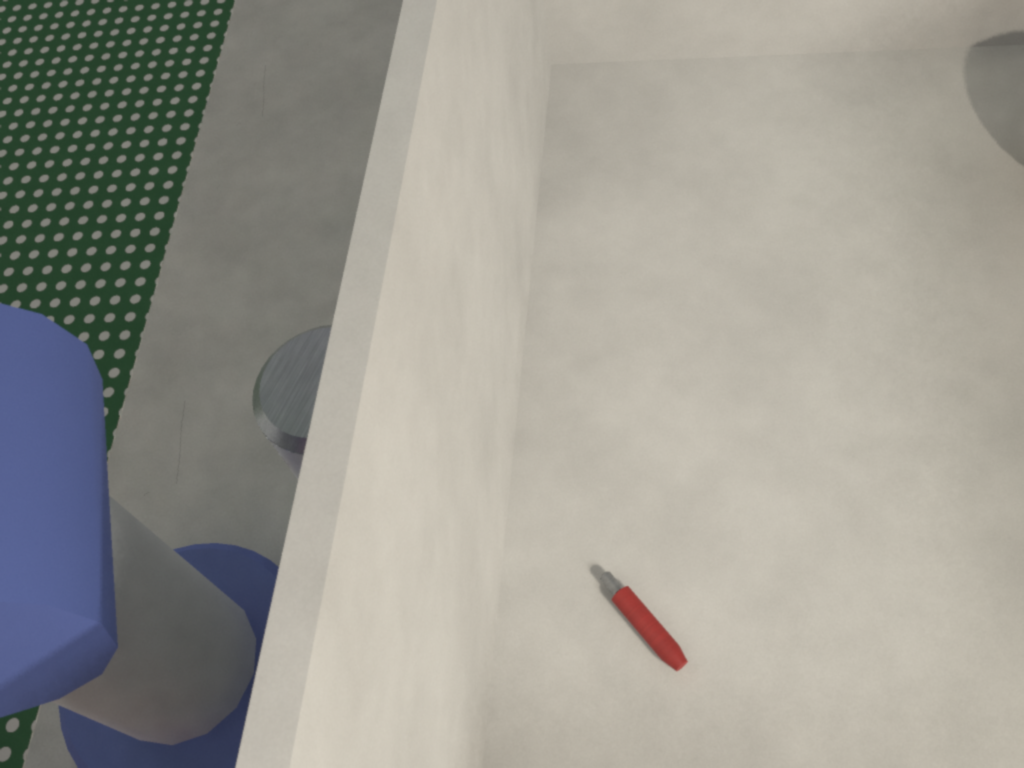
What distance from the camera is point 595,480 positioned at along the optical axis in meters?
0.45

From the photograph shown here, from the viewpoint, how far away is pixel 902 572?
40.9cm

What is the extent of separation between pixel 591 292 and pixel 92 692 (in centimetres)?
29.8

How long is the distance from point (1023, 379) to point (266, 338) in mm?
375

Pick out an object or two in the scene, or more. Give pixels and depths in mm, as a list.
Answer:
- plug (645, 623): 403 mm

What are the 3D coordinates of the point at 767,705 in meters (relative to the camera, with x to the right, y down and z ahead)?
(0.102, 0.129, 0.389)

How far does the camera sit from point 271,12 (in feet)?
2.17

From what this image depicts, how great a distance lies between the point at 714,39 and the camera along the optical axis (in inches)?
22.40

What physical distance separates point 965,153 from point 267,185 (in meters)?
0.39

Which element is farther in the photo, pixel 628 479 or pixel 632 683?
pixel 628 479

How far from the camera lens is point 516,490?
0.45m

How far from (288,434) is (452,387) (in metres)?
0.06

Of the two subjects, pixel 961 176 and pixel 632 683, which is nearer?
pixel 632 683

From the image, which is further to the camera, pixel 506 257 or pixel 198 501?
pixel 198 501

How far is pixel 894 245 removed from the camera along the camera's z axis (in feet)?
1.62

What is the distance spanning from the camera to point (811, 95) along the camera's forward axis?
0.55 metres

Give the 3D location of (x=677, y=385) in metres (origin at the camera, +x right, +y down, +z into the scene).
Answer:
(0.080, 0.001, 0.469)

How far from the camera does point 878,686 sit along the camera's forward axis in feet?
1.27
